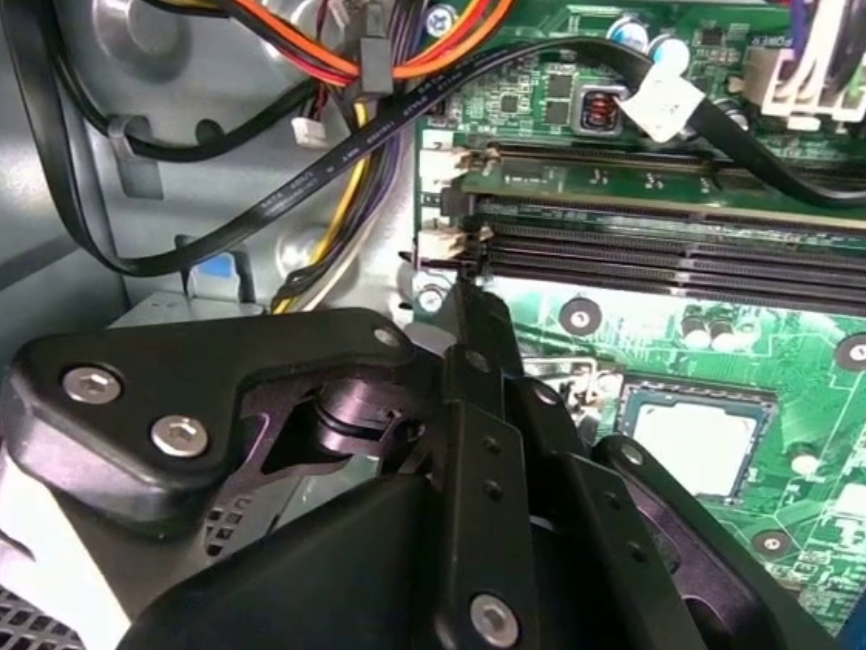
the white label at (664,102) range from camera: 13.1 centimeters
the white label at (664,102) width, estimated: 1.3 centimeters
